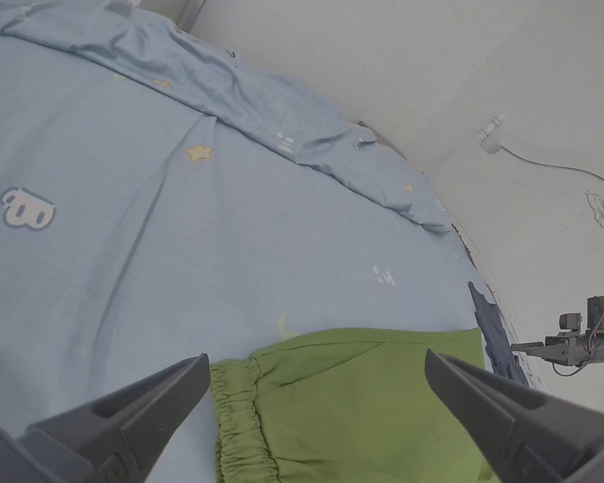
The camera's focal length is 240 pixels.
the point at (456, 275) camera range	57.2 centimeters
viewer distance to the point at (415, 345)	25.0 centimeters
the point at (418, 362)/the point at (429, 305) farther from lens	the point at (429, 305)
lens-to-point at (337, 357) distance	19.1 centimeters
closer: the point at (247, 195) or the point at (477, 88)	the point at (247, 195)
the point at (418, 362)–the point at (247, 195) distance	27.9 centimeters
